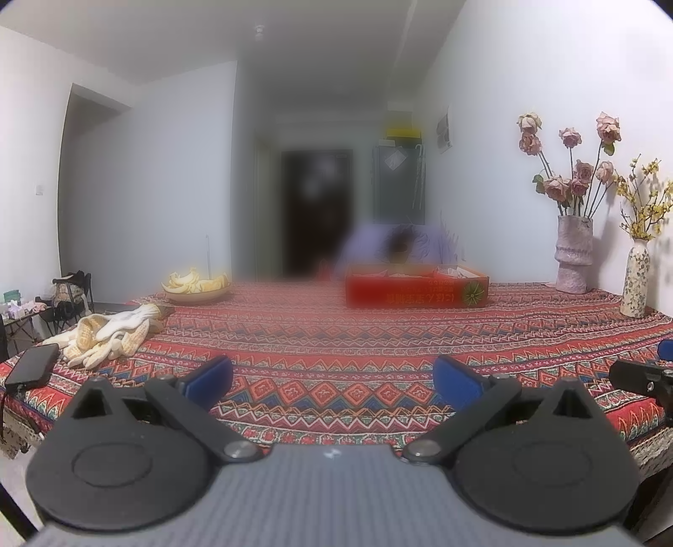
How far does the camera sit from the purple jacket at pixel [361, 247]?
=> 158.5 centimeters
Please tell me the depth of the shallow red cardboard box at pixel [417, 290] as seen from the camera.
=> 66.3 centimeters
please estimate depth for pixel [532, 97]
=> 103.0 centimeters
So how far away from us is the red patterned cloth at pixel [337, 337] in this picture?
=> 51.3 centimeters
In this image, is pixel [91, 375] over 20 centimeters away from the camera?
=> yes
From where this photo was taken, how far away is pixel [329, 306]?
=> 69.8 centimeters
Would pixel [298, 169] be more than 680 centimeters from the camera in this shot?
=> no
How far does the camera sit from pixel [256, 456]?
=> 5.6 centimeters
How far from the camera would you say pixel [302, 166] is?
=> 490.9 centimeters
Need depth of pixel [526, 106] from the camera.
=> 109.3 centimeters
